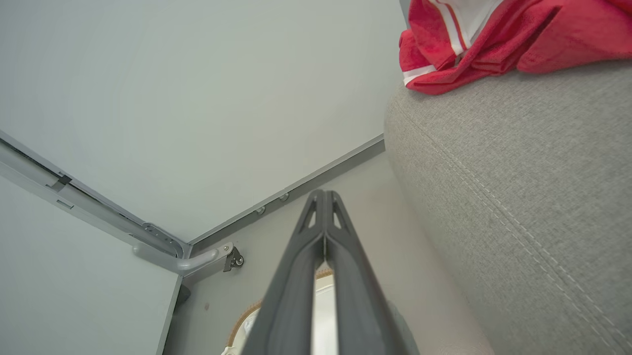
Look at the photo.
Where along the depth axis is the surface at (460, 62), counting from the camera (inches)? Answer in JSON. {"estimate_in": 9.3}
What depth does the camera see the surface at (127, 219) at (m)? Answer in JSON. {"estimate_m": 0.756}
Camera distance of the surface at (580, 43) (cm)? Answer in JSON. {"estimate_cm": 16.7}
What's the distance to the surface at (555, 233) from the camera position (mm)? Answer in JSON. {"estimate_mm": 149}
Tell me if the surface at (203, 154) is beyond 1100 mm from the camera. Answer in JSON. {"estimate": false}
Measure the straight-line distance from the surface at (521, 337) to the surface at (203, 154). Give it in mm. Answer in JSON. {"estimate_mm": 717}
